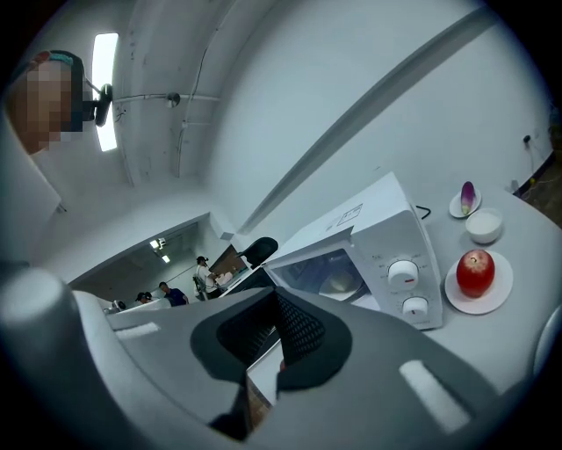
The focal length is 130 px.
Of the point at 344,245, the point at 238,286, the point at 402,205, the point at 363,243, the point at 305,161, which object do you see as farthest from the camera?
the point at 305,161

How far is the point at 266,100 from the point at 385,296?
67.38 inches

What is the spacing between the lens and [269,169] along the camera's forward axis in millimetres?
1454

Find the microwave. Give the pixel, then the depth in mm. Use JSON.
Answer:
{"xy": [369, 221], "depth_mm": 154}

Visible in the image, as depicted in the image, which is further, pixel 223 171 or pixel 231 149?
pixel 223 171

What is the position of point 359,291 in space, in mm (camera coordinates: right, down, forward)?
(219, 186, 306)

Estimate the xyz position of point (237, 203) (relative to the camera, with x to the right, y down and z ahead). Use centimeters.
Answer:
(-68.6, -32.9, 210.7)

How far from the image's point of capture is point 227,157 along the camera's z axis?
179.1 cm

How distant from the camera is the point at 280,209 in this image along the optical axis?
178.7 cm

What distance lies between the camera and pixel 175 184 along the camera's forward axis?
225.3 centimetres

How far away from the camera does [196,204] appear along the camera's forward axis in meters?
2.382

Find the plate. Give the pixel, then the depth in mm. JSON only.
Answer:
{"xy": [338, 284], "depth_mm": 350}

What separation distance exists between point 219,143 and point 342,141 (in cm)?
177.0

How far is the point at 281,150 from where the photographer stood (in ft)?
4.137

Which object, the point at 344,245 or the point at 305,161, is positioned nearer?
the point at 344,245

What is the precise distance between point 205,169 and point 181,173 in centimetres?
60.1

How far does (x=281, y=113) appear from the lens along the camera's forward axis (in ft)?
3.535

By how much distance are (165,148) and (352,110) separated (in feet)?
9.235

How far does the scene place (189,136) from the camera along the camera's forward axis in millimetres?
1712
